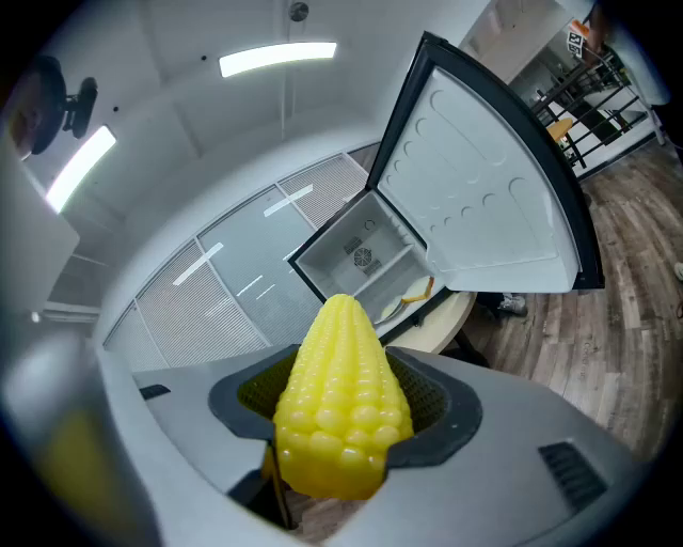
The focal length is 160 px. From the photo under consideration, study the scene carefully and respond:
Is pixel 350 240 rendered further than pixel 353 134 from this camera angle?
No

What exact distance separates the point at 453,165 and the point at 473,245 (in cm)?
18.2

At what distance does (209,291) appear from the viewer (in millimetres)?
1341

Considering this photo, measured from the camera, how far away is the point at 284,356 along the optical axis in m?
0.088

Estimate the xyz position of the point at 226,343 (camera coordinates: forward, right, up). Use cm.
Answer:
(127.3, -112.2, -71.3)

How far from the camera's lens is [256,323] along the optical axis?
4.558 ft

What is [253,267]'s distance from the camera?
1.508 m

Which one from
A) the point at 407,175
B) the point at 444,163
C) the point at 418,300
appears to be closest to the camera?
the point at 444,163

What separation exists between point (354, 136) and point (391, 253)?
107.67 inches

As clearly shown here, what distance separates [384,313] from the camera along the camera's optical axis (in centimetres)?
61.3

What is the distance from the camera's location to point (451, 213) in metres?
0.308

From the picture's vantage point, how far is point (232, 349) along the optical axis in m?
1.272

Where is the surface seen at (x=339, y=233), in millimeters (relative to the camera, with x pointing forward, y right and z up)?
(658, -15, 149)

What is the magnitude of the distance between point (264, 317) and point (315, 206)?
1.352m

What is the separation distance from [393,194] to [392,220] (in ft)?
0.466

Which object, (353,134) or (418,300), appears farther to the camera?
(353,134)

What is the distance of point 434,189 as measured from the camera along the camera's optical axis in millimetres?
304
